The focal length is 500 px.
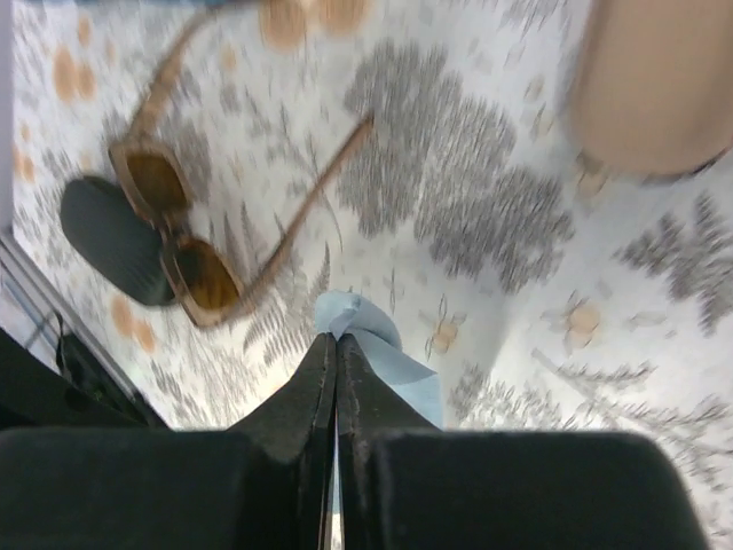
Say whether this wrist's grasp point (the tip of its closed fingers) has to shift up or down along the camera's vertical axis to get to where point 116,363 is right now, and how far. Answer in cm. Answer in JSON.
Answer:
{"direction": "down", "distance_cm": 6.5}

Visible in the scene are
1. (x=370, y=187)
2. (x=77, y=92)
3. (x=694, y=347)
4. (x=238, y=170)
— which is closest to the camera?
(x=694, y=347)

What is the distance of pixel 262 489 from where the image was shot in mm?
36

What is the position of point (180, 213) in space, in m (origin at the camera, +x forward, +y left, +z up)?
(0.329, 0.126, 0.042)

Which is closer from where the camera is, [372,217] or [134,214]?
[372,217]

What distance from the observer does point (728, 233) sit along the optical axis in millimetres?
166

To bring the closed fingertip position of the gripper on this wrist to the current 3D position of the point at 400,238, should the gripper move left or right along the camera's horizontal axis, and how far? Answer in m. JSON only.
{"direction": "right", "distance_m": 0.025}

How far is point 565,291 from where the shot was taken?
20.1 centimetres

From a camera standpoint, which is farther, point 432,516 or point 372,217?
point 372,217

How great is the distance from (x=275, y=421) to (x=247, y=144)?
0.246 m

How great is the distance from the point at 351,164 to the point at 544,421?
0.150m

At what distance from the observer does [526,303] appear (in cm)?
21.1

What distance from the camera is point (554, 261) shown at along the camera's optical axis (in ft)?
0.660

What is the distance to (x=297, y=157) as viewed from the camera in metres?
0.274

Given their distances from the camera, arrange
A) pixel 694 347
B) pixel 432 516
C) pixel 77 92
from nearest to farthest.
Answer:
pixel 432 516 → pixel 694 347 → pixel 77 92

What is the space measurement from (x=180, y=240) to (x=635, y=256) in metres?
0.251

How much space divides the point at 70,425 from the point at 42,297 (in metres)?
0.496

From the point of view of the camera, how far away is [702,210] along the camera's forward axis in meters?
0.170

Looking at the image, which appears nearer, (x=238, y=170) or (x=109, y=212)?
(x=238, y=170)

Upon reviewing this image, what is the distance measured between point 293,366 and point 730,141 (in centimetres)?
23.7

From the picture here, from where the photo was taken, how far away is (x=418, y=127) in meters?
0.227

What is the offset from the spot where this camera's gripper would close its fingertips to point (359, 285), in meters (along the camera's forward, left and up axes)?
(0.114, -0.004, 0.014)

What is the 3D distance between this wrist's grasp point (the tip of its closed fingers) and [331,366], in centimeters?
3.7

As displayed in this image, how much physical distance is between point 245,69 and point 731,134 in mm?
236

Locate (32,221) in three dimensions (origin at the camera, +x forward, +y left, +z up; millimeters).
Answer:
(526, 370, 59)

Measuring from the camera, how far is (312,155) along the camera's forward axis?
10.54 inches

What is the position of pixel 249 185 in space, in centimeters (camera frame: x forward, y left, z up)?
(30.1, 7.2, 5.5)
